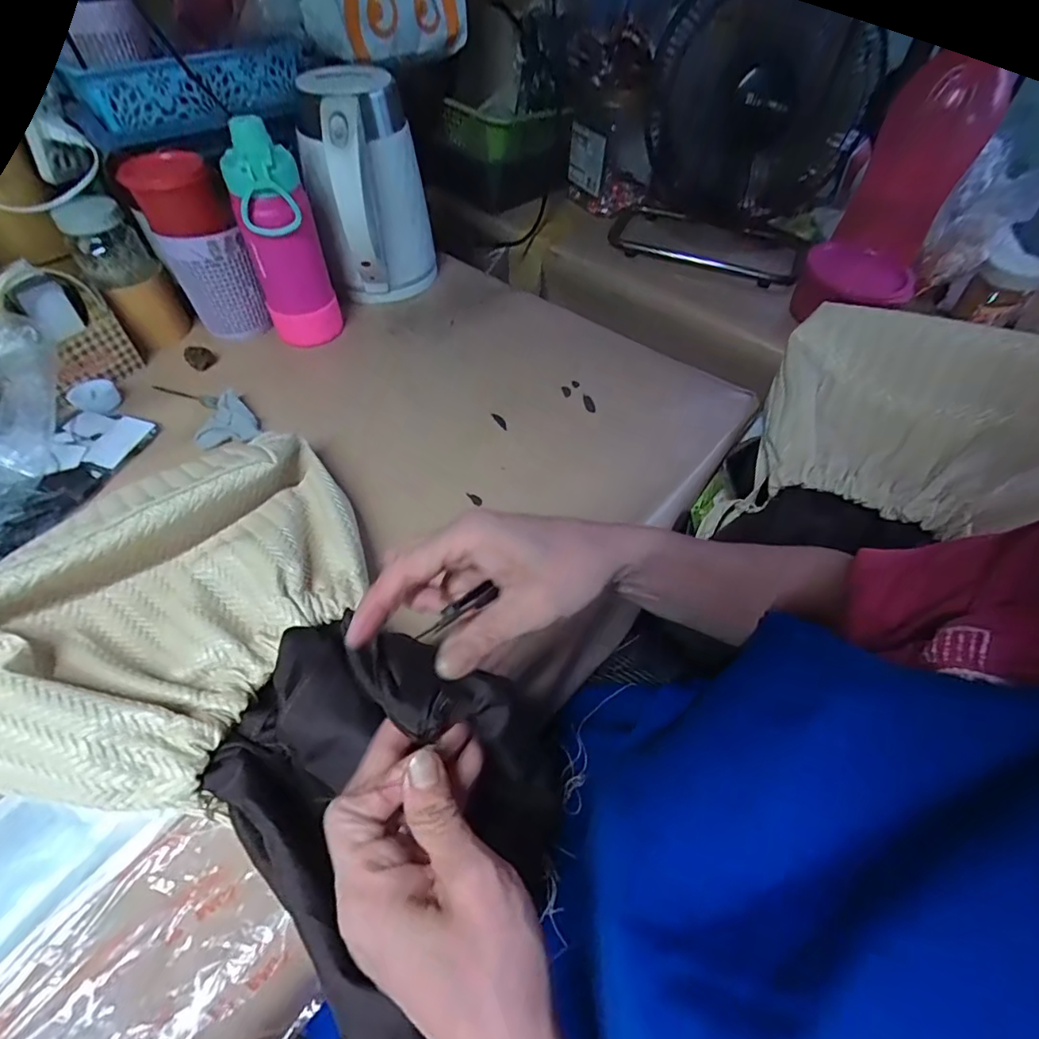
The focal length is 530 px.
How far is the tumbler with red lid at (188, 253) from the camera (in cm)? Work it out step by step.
Edge pixels: (151, 152), (252, 337)
True span ≈ 22.7 cm
Span in pixels = √((252 - 151)² + (337 - 152)²) = 211 px
Depth = focal length · true span / span in pixels = 530 · 22.7 / 211 = 57.0 cm
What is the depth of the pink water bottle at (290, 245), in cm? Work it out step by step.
Edge pixels: (242, 115), (318, 346)
True span ≈ 25.7 cm
Span in pixels = √((318 - 242)² + (346 - 115)²) = 243 px
Depth = focal length · true span / span in pixels = 530 · 25.7 / 243 = 56.1 cm
